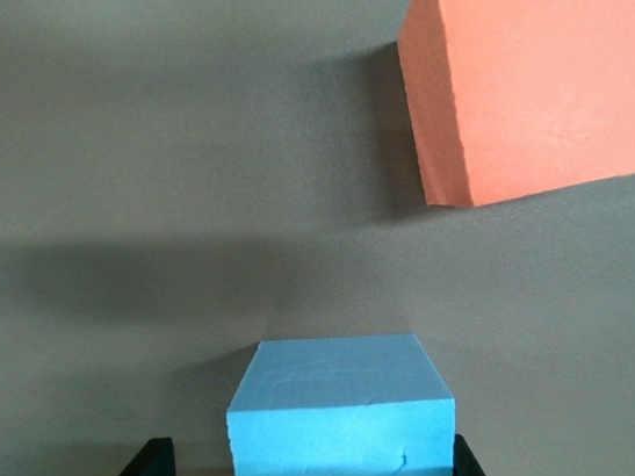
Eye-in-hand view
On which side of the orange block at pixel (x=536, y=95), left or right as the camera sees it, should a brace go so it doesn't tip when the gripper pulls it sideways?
left
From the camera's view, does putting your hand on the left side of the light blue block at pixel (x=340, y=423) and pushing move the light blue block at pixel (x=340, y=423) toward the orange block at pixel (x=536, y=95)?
yes
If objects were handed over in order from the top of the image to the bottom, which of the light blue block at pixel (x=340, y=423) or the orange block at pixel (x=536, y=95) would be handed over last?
the light blue block
